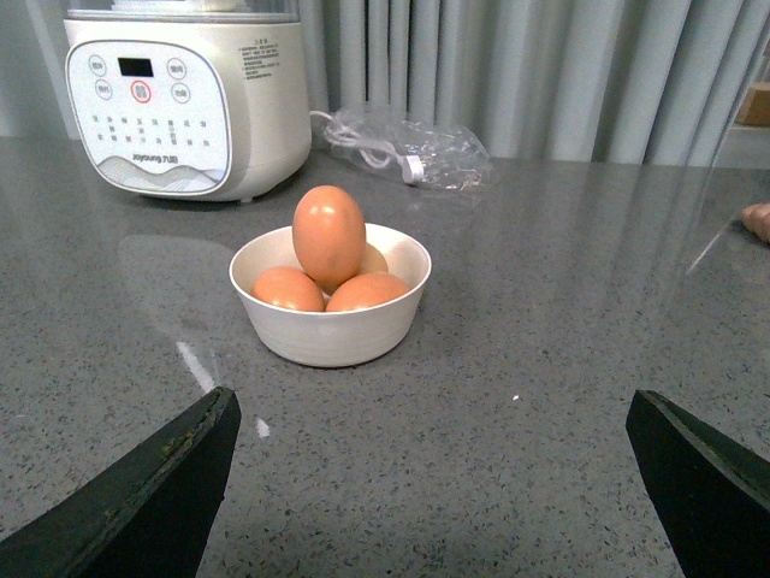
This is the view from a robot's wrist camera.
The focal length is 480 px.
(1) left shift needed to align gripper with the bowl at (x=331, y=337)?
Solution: Yep
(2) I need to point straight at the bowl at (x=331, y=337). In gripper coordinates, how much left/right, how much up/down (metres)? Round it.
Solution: 0.04 m left and 0.08 m down
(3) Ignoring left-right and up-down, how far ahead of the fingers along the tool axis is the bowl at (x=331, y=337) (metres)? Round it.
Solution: About 0.13 m
